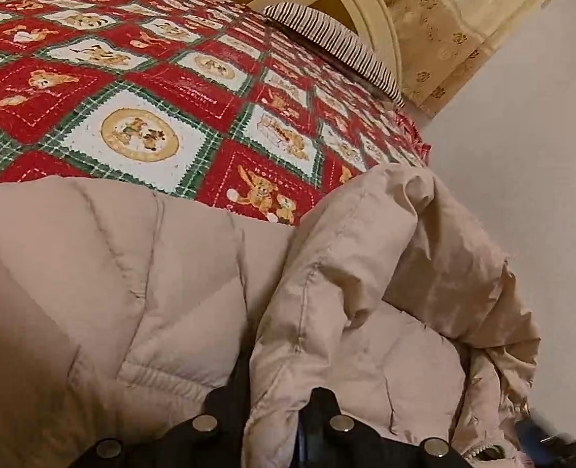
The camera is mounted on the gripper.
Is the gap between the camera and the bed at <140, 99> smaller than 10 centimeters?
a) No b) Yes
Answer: a
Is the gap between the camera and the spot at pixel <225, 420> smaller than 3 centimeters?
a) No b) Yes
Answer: a
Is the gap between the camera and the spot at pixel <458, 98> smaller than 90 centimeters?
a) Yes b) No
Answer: b
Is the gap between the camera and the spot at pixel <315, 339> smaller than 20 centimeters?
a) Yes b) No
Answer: a
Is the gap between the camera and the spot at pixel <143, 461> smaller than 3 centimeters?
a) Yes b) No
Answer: b
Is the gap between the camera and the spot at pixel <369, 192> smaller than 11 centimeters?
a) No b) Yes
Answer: a
